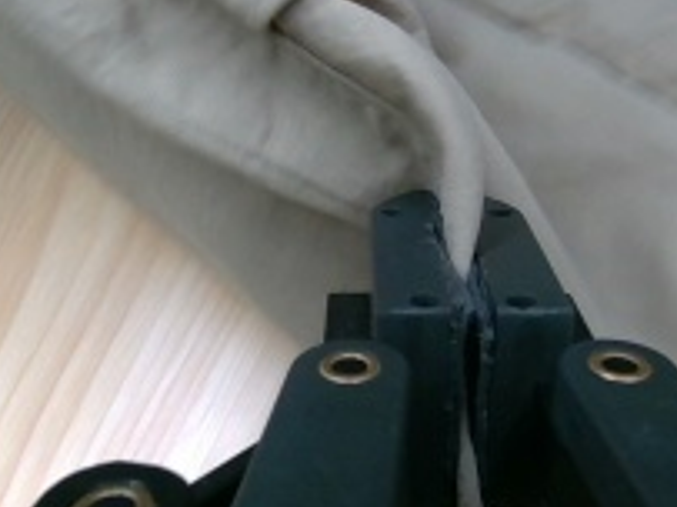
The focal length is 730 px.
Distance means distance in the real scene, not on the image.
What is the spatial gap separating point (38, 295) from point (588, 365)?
0.598ft

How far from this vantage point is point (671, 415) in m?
0.066

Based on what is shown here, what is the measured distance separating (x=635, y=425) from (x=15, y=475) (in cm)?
17.3

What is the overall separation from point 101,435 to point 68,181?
8.7 centimetres

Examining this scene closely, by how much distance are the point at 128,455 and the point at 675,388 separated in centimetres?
15.0

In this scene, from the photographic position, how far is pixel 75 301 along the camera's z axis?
0.213m

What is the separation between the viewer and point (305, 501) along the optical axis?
59 mm

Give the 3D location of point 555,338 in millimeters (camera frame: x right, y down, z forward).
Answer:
(25, 10, 81)

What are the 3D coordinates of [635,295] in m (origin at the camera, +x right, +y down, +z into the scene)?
(0.071, 0.010, 0.168)

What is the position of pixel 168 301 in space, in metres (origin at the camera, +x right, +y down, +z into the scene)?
(-0.047, 0.014, 0.206)

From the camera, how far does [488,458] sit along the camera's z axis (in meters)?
0.085

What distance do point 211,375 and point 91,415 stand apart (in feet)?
0.110

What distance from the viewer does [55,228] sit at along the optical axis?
0.750 feet

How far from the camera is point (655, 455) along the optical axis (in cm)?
6.1

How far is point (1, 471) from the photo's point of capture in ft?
0.631

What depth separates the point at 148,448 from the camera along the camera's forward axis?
0.609ft

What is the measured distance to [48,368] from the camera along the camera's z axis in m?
0.204
